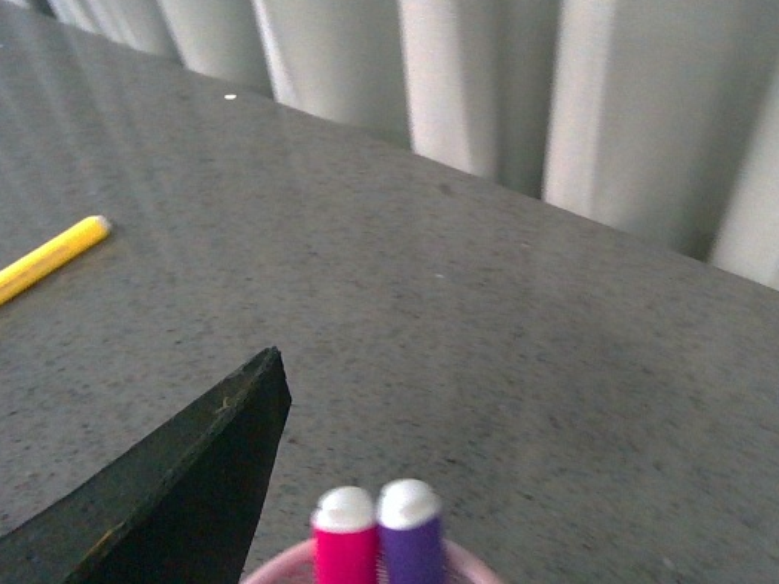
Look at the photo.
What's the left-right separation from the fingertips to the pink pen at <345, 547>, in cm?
Left by 3.8 cm
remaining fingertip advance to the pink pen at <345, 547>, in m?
~0.007 m
